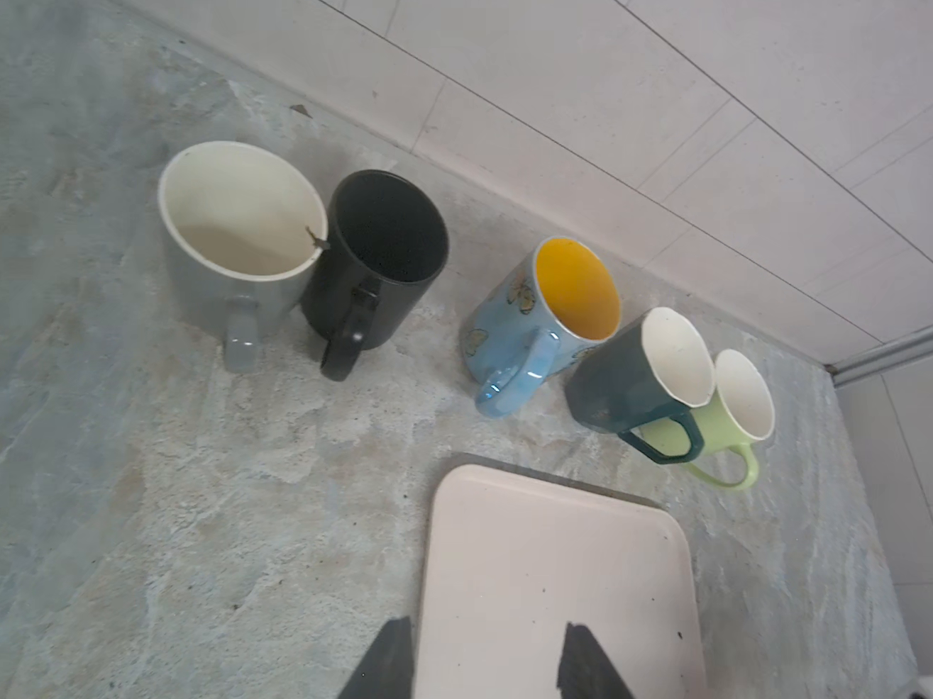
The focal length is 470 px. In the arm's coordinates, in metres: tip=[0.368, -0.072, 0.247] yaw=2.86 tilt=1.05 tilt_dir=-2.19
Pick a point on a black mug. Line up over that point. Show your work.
Black mug: pixel (364, 314)
Going straight down, the gripper lands at: (272, 645)
Error right in the picture ≈ 0.007 m
Error up in the picture ≈ 0.167 m
Picture right, in the arm's axes = (cos(yaw), sin(yaw)) = (cos(2.86), sin(2.86)) = (-0.961, 0.278)
Picture up, in the arm's axes = (-sin(yaw), cos(yaw)) = (-0.278, -0.961)
Move = error right × picture right + error up × picture up = 0.007 × (-0.961, 0.278) + 0.167 × (-0.278, -0.961) = (-0.053, -0.159) m
New position = tip + move = (0.368, -0.072) + (-0.053, -0.159) = (0.315, -0.231) m
Distance to move = √((-0.053)² + (-0.159)²) = 0.168 m
Lined up before moving (within 0.02 m)? 0.168 ≥ 0.02, so no
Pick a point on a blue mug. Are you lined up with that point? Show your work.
Blue mug: pixel (548, 314)
Going straight down, the gripper lands at: (272, 645)
Error right in the picture ≈ 0.121 m
Error up in the picture ≈ 0.183 m
Picture right, in the arm's axes = (cos(yaw), sin(yaw)) = (cos(2.86), sin(2.86)) = (-0.961, 0.278)
Picture up, in the arm's axes = (-sin(yaw), cos(yaw)) = (-0.278, -0.961)
Move = error right × picture right + error up × picture up = 0.121 × (-0.961, 0.278) + 0.183 × (-0.278, -0.961) = (-0.167, -0.142) m
New position = tip + move = (0.368, -0.072) + (-0.167, -0.142) = (0.201, -0.214) m
Distance to move = √((-0.167)² + (-0.142)²) = 0.219 m
Lined up (within 0.02 m)? 0.219 ≥ 0.02, so no
